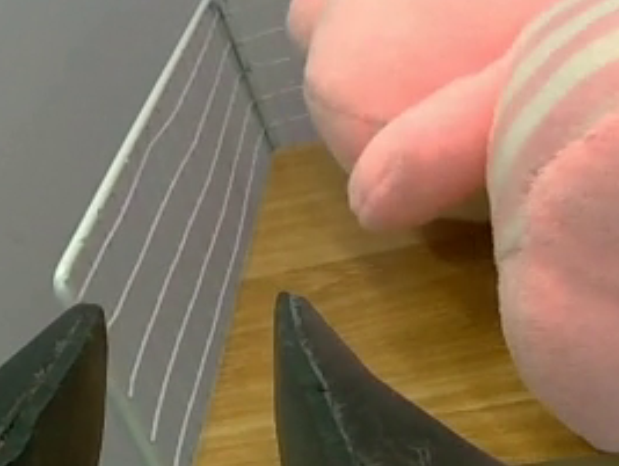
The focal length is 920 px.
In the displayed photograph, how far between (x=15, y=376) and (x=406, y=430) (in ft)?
0.15

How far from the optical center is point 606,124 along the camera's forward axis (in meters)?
0.17

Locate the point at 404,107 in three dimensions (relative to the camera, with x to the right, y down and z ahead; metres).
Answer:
(0.023, -0.032, 0.232)

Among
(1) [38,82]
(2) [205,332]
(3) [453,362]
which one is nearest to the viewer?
(3) [453,362]

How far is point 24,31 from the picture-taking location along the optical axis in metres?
0.40

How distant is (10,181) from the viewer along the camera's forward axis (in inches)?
16.67

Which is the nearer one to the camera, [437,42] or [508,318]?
[508,318]

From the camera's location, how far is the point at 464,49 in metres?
0.23

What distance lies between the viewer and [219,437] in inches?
8.97

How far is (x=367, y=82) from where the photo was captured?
0.782 ft

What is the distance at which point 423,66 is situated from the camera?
230 mm

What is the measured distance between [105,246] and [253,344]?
67mm

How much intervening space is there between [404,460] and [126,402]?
0.417 ft

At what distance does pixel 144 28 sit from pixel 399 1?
0.20 m

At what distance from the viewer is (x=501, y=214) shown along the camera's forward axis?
0.19 metres

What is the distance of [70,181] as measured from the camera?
0.43 meters

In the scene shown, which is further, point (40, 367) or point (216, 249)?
point (216, 249)

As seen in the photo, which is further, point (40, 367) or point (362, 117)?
point (362, 117)

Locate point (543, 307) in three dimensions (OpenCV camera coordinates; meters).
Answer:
(0.044, 0.014, 0.180)

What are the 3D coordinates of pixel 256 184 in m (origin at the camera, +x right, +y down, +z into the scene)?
(-0.020, -0.018, 0.340)

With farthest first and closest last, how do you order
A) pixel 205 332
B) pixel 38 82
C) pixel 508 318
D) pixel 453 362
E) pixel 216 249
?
pixel 38 82 → pixel 216 249 → pixel 205 332 → pixel 453 362 → pixel 508 318

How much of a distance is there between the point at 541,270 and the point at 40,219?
31.1cm

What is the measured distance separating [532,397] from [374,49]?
95 millimetres
